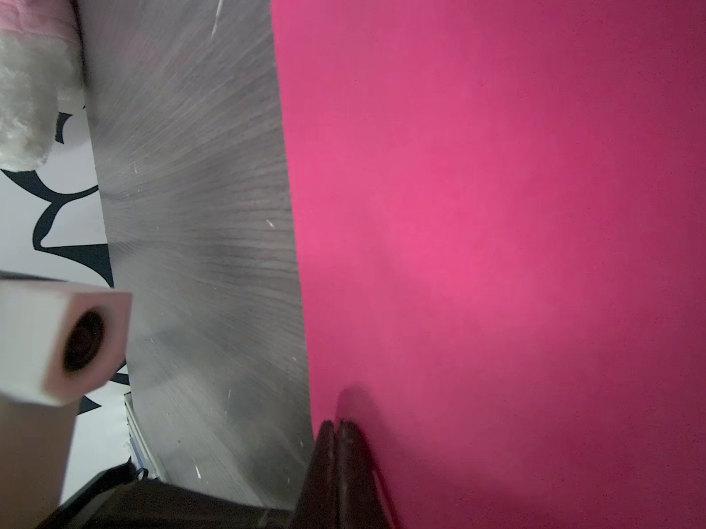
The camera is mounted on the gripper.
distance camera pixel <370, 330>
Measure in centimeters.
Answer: 8.3 cm
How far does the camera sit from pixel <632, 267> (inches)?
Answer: 1.8 in
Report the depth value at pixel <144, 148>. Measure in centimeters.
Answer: 21.7 cm
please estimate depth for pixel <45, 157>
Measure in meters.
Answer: 0.314 m
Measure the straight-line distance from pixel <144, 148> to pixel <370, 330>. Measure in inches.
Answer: 9.1 in
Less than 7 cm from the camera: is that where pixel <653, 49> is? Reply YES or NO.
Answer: YES
